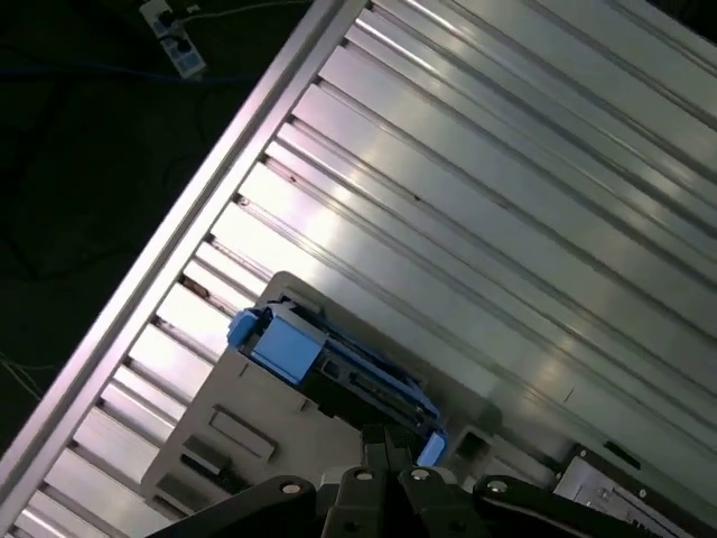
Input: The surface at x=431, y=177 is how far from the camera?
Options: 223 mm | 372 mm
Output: 372 mm
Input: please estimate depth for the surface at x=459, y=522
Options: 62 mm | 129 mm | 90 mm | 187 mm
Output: 90 mm
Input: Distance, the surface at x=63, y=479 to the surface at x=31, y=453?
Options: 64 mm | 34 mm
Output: 34 mm
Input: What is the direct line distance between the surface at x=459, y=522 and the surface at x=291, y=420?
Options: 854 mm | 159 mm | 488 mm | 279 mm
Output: 279 mm
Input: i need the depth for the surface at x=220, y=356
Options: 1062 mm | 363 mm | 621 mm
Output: 363 mm
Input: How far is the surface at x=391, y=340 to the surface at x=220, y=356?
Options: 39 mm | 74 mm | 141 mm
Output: 141 mm
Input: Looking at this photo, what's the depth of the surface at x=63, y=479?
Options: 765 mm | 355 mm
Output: 355 mm
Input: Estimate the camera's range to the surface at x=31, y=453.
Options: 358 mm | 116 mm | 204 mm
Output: 358 mm
